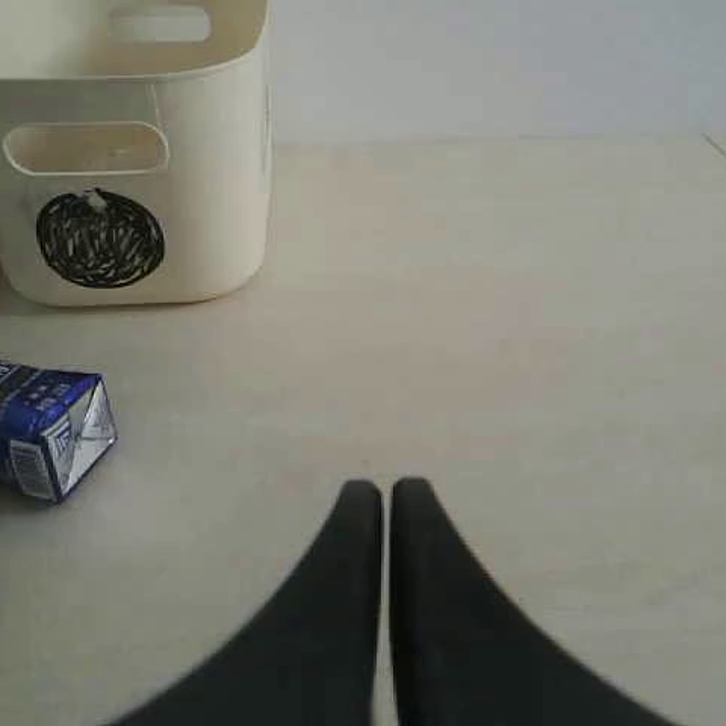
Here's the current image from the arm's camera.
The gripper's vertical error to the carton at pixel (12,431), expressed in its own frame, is 8 centimetres down.
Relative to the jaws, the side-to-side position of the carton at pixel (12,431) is 16 centimetres to the left.
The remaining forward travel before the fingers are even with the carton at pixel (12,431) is 18 centimetres.
